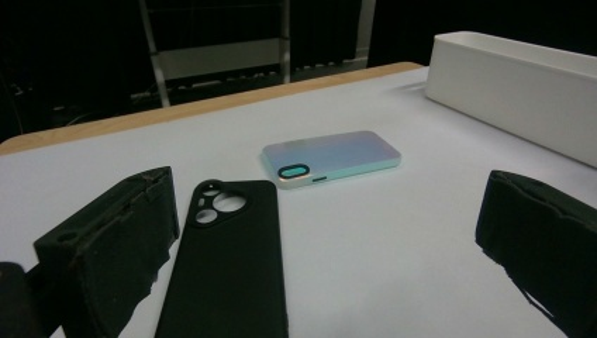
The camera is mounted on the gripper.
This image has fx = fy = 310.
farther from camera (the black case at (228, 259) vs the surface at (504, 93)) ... the surface at (504, 93)
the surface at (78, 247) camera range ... 5.4 cm
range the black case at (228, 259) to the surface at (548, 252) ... 19.1 cm
